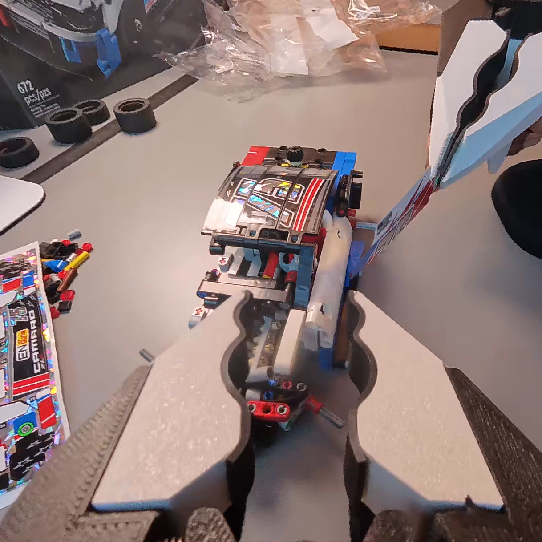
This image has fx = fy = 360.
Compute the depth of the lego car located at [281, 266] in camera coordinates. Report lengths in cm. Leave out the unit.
21.7

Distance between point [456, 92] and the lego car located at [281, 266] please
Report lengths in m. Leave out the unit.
0.136

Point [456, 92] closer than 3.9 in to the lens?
Nope

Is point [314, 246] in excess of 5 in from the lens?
Yep

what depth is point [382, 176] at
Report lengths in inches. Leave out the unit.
14.3

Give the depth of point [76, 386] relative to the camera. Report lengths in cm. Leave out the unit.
23.0

